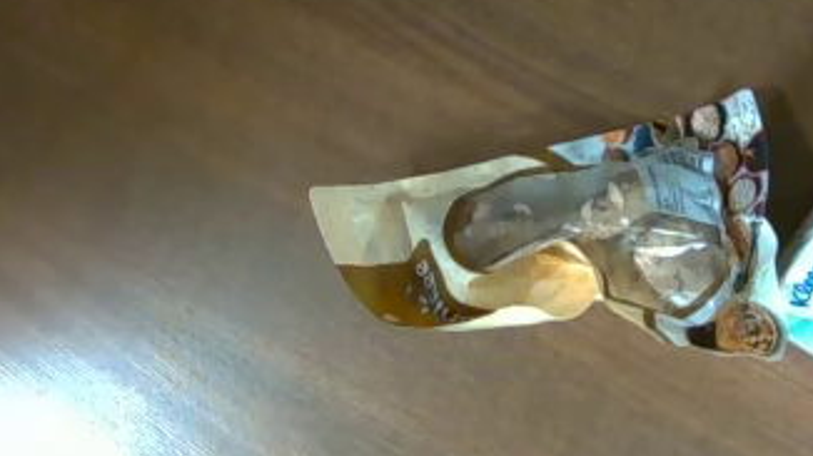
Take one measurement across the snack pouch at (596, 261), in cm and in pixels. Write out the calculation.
Actual size: about 18.0 cm
Opposite edges: (372, 312), (766, 223)
Size in pixels = sqrt((766 - 372)^2 + (312 - 223)^2) = 404 px
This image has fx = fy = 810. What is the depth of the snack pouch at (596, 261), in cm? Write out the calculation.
Depth = focal length * actual size / size in pixels = 810 * 18.0 / 404 = 36.1 cm
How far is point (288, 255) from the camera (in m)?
0.45
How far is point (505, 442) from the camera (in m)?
0.41
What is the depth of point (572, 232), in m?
0.36
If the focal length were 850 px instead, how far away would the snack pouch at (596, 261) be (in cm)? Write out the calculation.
Depth = focal length * actual size / size in pixels = 850 * 18.0 / 404 = 37.9 cm
